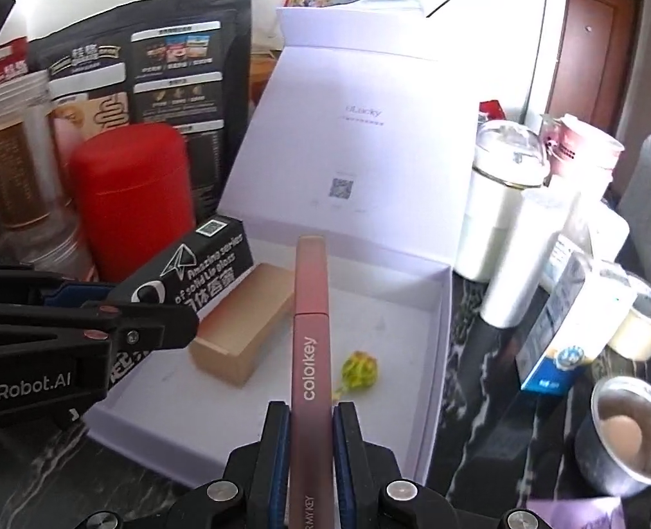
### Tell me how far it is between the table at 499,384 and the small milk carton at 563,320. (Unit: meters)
about 0.083 meters

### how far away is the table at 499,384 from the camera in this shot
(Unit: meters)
about 0.298 meters

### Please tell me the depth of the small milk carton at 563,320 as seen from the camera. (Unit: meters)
about 0.249 meters

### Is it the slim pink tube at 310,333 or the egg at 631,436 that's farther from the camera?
the egg

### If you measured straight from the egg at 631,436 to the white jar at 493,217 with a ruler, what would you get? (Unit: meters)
about 0.230 meters

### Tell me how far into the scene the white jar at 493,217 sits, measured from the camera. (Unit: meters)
about 0.350 meters

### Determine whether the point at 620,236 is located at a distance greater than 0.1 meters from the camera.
yes

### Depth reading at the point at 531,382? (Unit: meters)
about 0.286 meters

